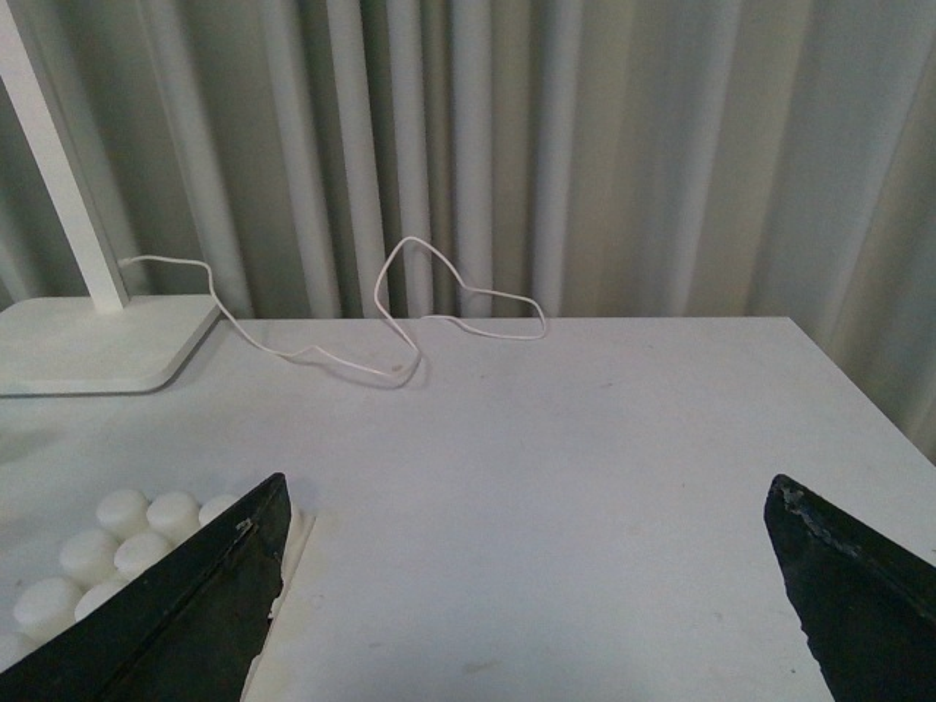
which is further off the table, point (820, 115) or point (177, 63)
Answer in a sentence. It's point (177, 63).
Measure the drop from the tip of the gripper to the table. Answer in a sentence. I'd estimate 19.8 cm.
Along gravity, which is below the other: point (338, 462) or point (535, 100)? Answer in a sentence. It's point (338, 462).
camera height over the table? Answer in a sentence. It's 27.0 cm up.
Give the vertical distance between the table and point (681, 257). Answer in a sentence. Its height is 5.2 cm.
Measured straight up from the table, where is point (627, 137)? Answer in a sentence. It's 16.0 cm up.
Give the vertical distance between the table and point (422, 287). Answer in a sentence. It's 2.8 cm up.
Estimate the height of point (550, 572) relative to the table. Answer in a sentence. It's 0.0 cm up.
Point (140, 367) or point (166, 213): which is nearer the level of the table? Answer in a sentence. It's point (140, 367).
